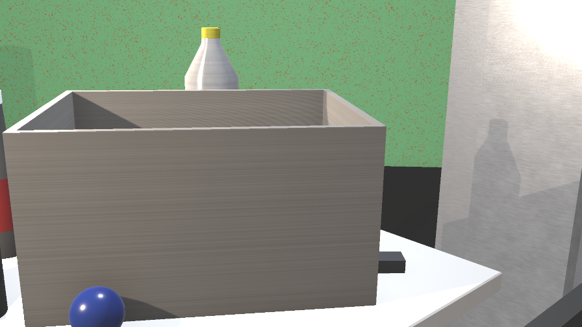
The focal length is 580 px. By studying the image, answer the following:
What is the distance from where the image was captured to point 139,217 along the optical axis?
62.9cm

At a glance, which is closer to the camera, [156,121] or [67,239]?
[67,239]

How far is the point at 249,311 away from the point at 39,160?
285mm

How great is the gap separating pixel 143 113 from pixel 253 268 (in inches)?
13.68

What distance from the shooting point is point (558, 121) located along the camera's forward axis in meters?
1.62

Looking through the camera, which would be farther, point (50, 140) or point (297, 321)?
point (297, 321)

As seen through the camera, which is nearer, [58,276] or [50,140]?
[50,140]

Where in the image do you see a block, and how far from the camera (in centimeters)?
(391, 262), 78.3 centimeters

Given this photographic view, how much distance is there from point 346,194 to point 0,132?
18.86 inches

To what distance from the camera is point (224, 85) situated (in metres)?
0.93

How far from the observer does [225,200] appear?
0.64 metres

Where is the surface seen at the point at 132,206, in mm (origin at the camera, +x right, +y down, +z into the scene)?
(-169, 46, 625)

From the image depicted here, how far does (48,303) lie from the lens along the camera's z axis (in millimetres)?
639

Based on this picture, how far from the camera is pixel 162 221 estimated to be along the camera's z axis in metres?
0.63

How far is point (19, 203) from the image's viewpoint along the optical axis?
605 millimetres

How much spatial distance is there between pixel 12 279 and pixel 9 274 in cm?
1.8

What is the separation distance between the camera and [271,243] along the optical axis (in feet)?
2.17

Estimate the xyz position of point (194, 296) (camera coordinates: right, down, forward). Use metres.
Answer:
(-0.110, 0.151, 0.663)
